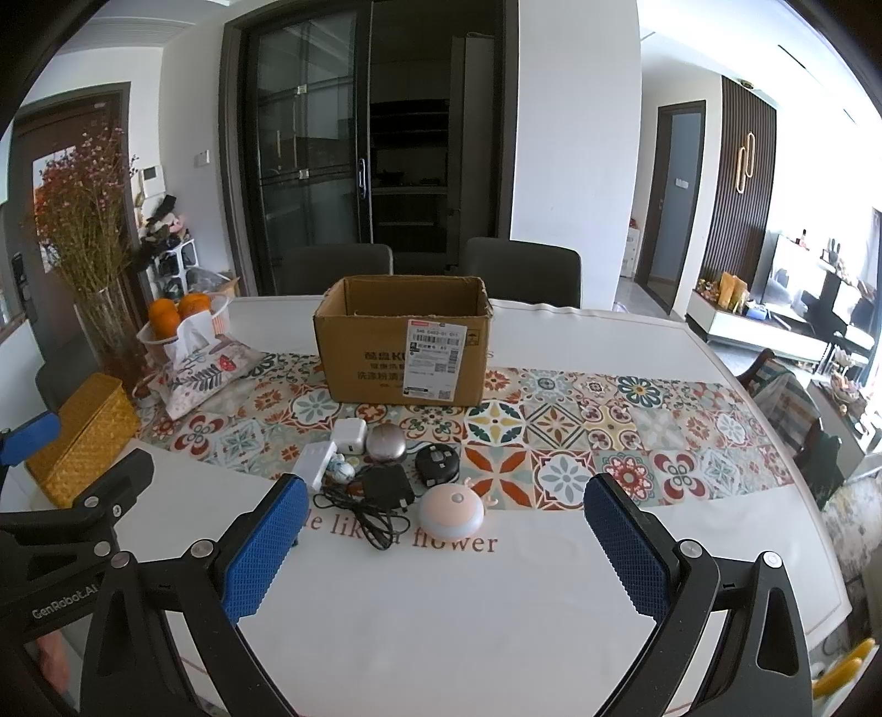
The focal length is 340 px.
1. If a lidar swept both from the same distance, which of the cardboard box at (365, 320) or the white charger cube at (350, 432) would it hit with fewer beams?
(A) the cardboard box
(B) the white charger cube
B
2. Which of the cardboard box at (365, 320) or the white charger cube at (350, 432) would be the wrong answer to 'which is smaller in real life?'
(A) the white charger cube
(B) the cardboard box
B
